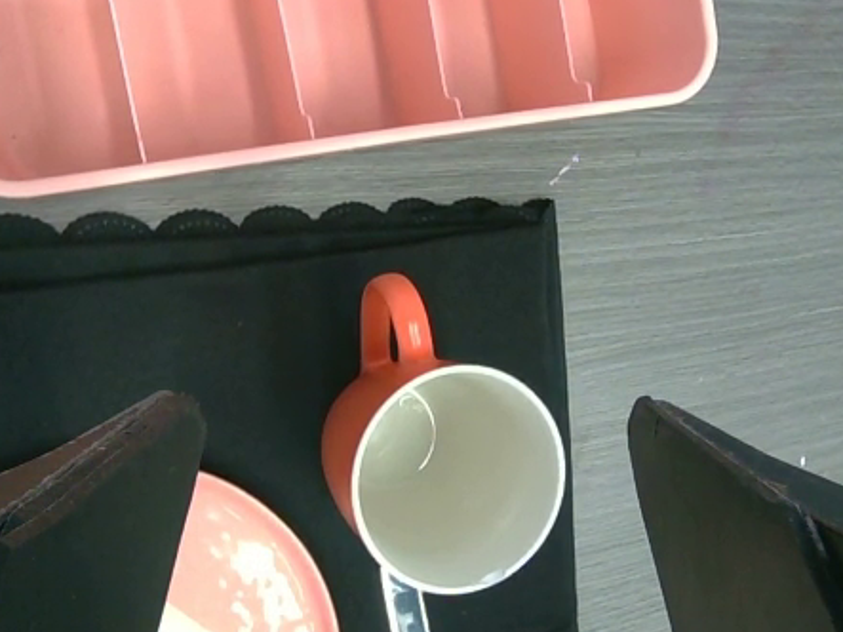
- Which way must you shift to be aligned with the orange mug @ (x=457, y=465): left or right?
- Looks like right.
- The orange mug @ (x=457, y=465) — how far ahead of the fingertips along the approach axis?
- Approx. 0.083 m.
